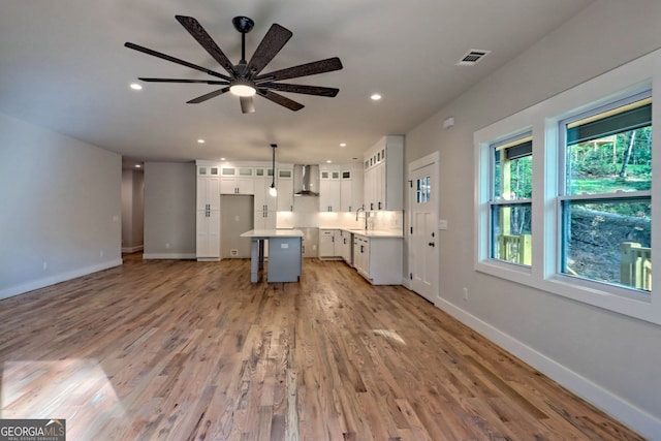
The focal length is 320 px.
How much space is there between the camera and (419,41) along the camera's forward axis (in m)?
2.78

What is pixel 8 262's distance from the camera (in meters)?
4.88

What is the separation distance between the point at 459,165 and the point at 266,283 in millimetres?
3814

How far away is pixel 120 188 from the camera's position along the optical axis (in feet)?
26.1

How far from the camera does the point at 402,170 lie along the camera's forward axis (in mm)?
6004

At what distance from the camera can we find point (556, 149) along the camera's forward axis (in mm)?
2619

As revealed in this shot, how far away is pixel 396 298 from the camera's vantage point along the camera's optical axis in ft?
16.1

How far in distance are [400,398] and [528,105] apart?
2.61 meters

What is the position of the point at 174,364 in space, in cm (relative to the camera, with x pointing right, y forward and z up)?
(-129, 267, -118)

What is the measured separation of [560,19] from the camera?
240 centimetres

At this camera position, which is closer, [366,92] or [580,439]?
[580,439]

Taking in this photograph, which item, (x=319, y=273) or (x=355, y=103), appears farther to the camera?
(x=319, y=273)

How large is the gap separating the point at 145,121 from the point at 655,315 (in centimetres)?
612

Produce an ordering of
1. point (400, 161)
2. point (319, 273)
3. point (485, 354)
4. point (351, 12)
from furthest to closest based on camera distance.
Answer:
1. point (319, 273)
2. point (400, 161)
3. point (485, 354)
4. point (351, 12)

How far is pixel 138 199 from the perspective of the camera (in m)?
10.6

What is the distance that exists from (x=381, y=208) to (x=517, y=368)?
12.8 ft

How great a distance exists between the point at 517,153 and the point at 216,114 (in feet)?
12.8

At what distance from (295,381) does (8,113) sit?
570 centimetres

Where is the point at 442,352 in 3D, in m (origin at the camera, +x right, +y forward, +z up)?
(1.02, 2.95, -1.20)

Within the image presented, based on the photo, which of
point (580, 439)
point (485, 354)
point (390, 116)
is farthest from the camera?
point (390, 116)

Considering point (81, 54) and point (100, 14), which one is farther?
point (81, 54)

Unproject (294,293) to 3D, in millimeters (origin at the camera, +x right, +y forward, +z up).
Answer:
(-568, 5172, -1168)

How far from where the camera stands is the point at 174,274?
22.3ft
